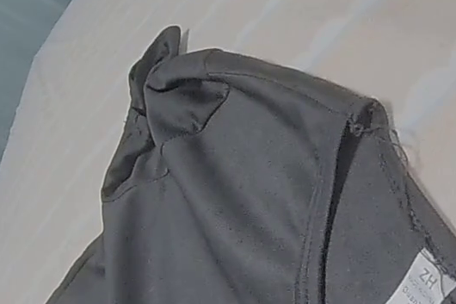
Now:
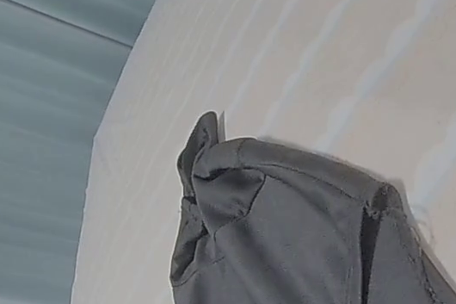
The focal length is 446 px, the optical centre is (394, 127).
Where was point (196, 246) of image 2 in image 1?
[136, 162]
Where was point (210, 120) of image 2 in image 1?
[173, 34]
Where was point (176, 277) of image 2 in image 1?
[108, 192]
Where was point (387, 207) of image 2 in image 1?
[371, 126]
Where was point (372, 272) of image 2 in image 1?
[343, 193]
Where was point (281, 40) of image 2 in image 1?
out of view
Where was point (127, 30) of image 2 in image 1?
out of view
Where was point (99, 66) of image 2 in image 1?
out of view
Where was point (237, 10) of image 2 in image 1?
out of view
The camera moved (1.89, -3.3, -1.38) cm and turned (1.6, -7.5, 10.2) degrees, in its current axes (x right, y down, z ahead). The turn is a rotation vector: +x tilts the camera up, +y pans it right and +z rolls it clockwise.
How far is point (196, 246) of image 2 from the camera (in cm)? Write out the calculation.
Same point in image 1: (136, 162)
Lens distortion: too large to triangulate
Depth by eye ≈ 34.6 cm
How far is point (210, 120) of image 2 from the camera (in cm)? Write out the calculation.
Same point in image 1: (173, 34)
Lens distortion: too large to triangulate
Depth by eye ≈ 40.3 cm
